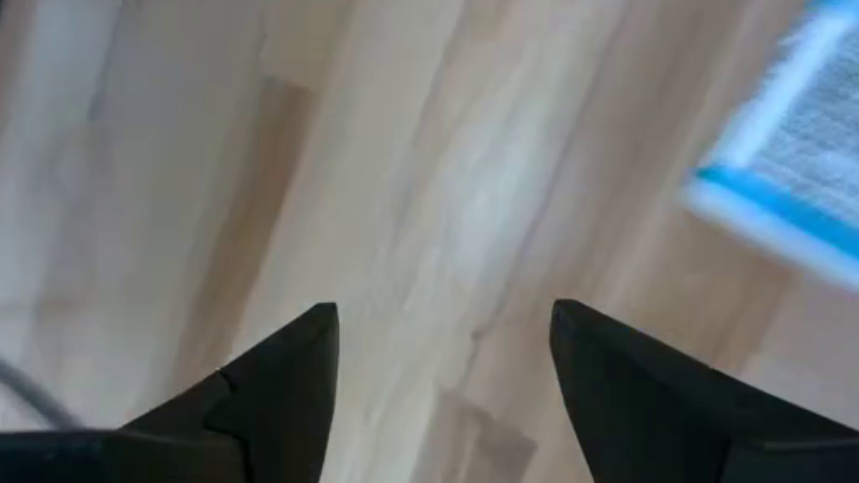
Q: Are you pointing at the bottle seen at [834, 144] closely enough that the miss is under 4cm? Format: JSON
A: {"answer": false}
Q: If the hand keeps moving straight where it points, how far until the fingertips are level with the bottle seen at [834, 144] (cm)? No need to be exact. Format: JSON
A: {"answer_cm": 3}
